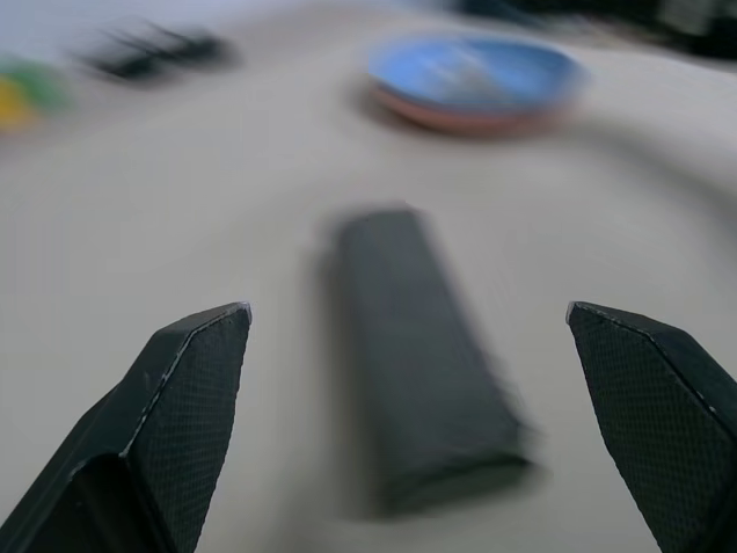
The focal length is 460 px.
[INFO] d(the case seen at x=421, y=375, the point at x=418, y=347): 0.5 inches
[INFO] the point at x=415, y=298 → the point at x=137, y=456 length: 5.9 inches
[INFO] depth of the case seen at x=421, y=375: 6.6 inches
